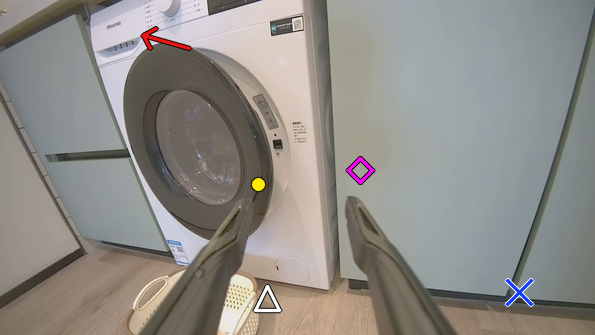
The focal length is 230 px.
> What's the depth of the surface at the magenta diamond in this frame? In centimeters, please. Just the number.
50.1
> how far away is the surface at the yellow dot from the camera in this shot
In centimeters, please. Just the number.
53.8
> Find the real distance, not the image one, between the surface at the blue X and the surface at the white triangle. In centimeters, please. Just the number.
66.3
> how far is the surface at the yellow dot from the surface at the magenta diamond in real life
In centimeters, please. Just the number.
23.8
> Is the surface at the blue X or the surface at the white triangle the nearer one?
surface at the blue X
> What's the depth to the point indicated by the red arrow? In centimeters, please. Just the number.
51.4
